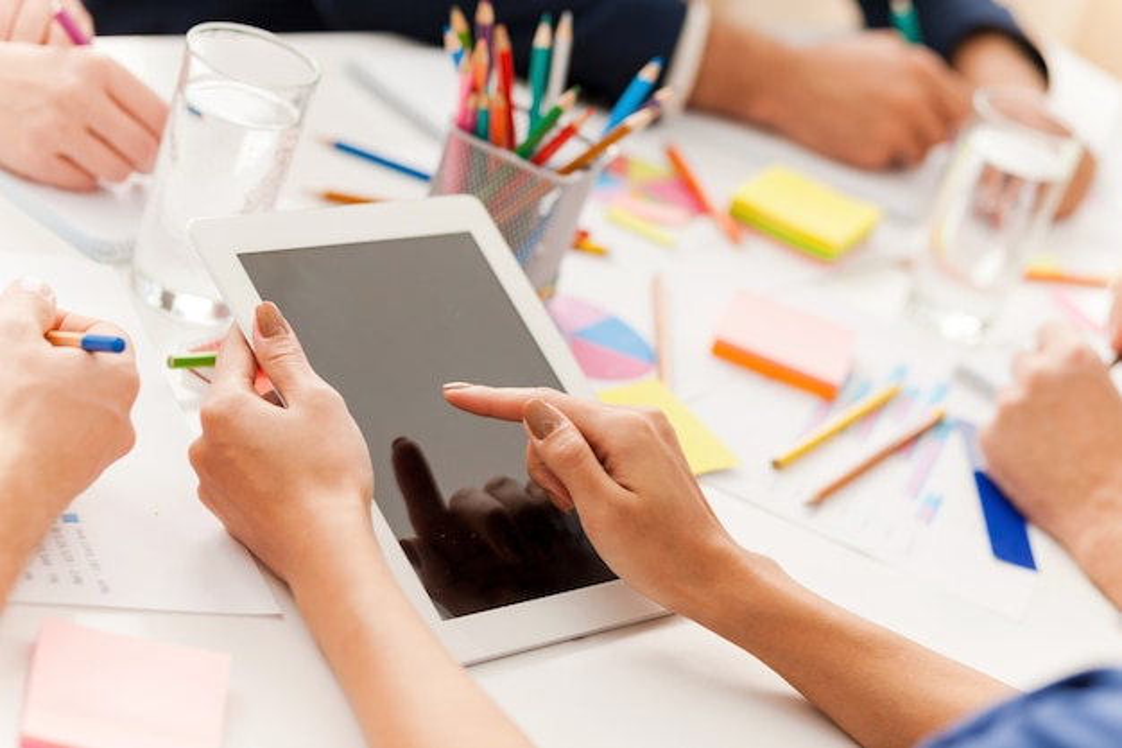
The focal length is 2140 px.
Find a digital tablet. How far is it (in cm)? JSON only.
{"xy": [420, 443], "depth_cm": 94.7}
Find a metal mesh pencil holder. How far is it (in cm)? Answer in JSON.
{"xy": [518, 200], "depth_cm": 109.3}
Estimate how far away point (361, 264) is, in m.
1.001
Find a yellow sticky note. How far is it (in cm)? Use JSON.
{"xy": [803, 212], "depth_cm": 132.3}
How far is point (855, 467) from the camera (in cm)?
109.2
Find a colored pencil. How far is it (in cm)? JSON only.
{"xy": [879, 456], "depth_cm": 110.9}
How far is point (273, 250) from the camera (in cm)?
97.1
